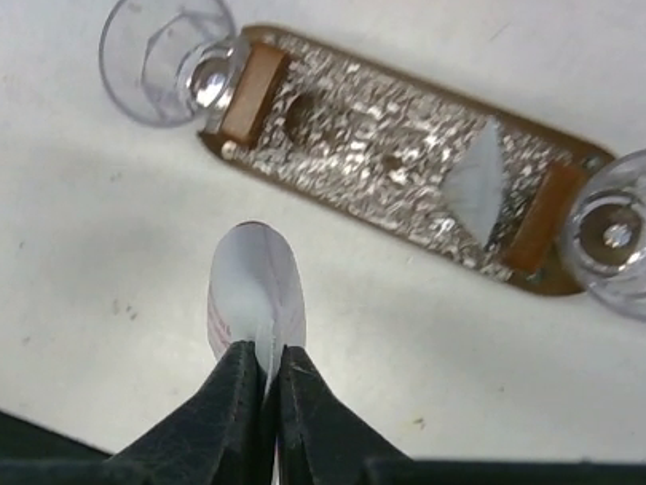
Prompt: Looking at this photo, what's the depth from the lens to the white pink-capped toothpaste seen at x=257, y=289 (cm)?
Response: 16.1

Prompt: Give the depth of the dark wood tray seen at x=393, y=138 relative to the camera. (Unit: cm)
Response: 35.2

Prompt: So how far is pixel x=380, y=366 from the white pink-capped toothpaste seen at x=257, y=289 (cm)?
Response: 30.4

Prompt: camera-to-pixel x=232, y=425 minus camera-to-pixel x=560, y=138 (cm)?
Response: -31.1

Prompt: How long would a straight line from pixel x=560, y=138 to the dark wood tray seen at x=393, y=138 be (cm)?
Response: 11.9

